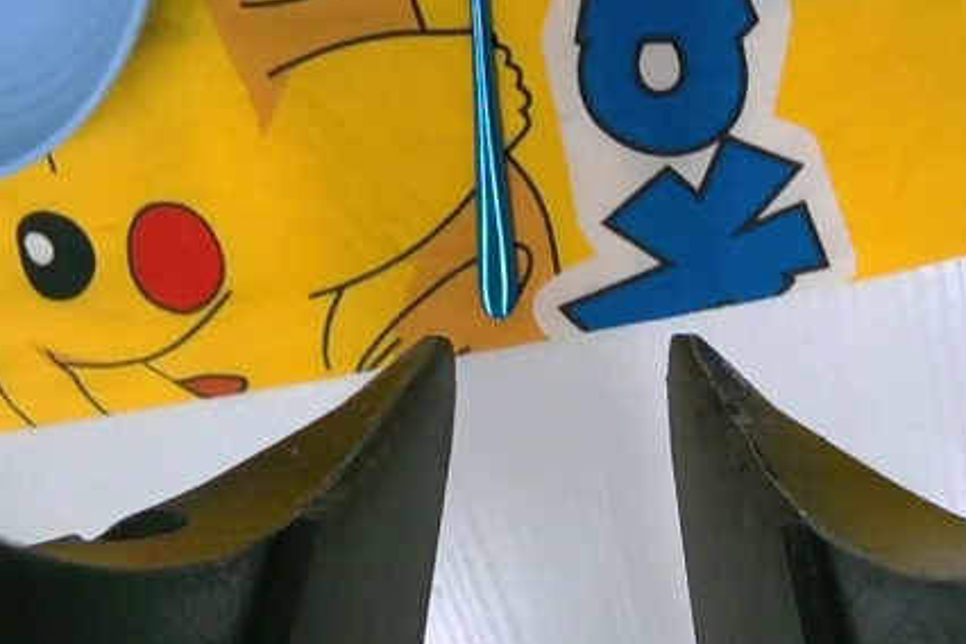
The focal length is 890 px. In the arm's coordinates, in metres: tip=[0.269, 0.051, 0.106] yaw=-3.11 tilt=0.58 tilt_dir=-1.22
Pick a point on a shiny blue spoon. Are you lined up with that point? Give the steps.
Shiny blue spoon: pixel (502, 268)
Spot straight below the gripper: (632, 195)
Error right in the image ≈ -0.036 m
Error up in the image ≈ -0.024 m
Image right, in the arm's axes = (cos(yaw), sin(yaw)) = (cos(-3.11), sin(-3.11)) = (-1.000, -0.032)
Image up, in the arm's axes = (-sin(yaw), cos(yaw)) = (0.032, -1.000)
Move = error right × image right + error up × image up = -0.036 × (-1.000, -0.032) + (-0.024) × (0.032, -1.000) = (0.035, 0.025) m
Goal = tip + move = (0.269, 0.051) + (0.035, 0.025) = (0.304, 0.076) m
Length of the move = √(0.035² + 0.025²) = 0.043 m
Lined up (within 0.02 m)? 0.043 ≥ 0.02, so no
